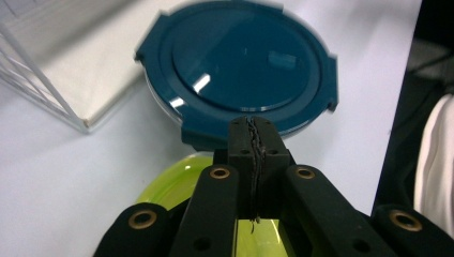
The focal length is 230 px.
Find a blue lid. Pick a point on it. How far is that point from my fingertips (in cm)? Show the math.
Where the fingertips would meet: at (246, 144), depth ~ 11.4 cm
Blue lid: at (241, 66), depth ~ 16.7 cm
Forward = object depth - fingertip depth = 16.7 - 11.4 = 5.3 cm
Right of the fingertips ~ 0.1 cm
Down from the fingertips ~ -5.2 cm
Total distance = sqrt(forward**2 + right**2 + down**2) = sqrt(5.3**2 + 0.1**2 + (-5.2)**2) = 7.4 cm
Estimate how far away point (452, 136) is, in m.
0.270
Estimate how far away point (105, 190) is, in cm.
18.2
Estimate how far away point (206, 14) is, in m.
0.191
